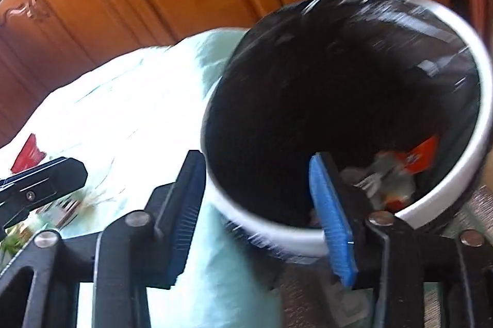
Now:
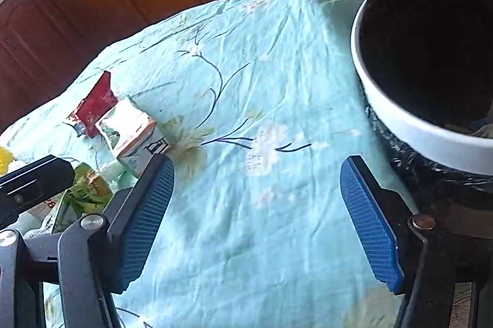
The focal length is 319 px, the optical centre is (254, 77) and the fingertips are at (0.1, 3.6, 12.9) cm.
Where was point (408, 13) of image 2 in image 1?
[273, 77]
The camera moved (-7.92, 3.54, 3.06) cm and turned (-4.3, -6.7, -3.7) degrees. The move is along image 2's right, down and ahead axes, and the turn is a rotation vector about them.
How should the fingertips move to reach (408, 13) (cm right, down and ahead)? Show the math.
In image 1: (273, 77)
Lens distortion: too large to triangulate
Depth ≈ 23.7 cm
Right of the camera ≈ 12.7 cm
Down from the camera ≈ -5.2 cm
From the fingertips = (right, down, depth) - fingertips = (12.7, -5.2, 23.7) - (0.1, 3.6, 12.9) = (12.6, -8.8, 10.8) cm
Between the fingers? no
